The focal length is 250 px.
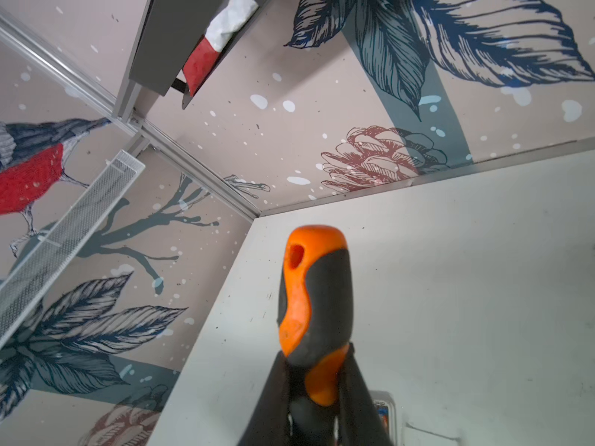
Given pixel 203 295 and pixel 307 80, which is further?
pixel 203 295

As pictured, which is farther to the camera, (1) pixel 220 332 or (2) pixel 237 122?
(1) pixel 220 332

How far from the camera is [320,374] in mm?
70

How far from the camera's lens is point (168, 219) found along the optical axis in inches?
27.85

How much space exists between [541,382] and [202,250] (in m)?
0.740

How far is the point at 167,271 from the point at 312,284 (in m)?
0.723

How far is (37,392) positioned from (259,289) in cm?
46.1

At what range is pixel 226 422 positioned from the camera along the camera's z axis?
447 millimetres

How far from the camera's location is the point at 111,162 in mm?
579

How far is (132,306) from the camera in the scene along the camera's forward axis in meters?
0.643

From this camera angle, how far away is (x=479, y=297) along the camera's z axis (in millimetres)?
269

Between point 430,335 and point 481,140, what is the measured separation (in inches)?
10.74

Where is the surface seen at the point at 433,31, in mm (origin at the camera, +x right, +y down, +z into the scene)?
(160, -211, 280)

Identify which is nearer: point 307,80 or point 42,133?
point 307,80

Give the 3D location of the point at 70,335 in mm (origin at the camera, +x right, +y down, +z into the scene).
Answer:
(-481, 223, 572)

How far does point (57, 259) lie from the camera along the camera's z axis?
1.746ft

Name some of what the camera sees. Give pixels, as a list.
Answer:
- screwdriver (316, 294)

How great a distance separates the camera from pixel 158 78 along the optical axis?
10.93 inches
